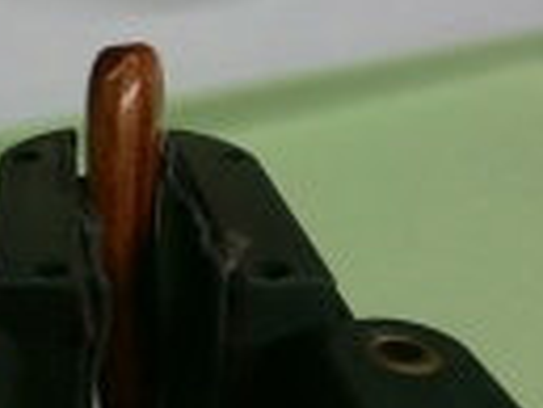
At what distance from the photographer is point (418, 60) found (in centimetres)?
30.8

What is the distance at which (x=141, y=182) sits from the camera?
95mm

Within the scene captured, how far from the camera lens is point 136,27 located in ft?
0.850

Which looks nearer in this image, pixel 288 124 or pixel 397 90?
pixel 288 124

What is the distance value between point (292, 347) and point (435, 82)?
0.250 m

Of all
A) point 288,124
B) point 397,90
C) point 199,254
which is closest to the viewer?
point 199,254

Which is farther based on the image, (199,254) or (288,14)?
(288,14)

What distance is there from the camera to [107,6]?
257 mm

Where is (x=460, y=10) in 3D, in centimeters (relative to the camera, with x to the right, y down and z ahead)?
(6.9, -7.3, 37.2)

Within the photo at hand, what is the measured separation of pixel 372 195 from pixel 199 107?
6.1 centimetres

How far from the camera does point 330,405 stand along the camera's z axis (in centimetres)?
7.5

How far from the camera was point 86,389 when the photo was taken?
0.080m

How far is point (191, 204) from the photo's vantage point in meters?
0.093

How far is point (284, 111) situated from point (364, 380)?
19.6 centimetres

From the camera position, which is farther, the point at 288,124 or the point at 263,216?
the point at 288,124

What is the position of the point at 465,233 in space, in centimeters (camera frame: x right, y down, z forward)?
(5.3, 0.8, 28.6)

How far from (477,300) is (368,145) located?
5.3cm

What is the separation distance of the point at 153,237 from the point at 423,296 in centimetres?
17.3

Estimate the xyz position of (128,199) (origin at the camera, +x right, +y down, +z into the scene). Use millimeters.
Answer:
(-15, 0, 94)

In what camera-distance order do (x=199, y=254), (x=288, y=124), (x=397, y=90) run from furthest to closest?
(x=397, y=90)
(x=288, y=124)
(x=199, y=254)

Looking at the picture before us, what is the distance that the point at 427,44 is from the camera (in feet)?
1.132

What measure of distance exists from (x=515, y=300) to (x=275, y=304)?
21.2 centimetres

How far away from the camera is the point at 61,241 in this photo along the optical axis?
84 millimetres
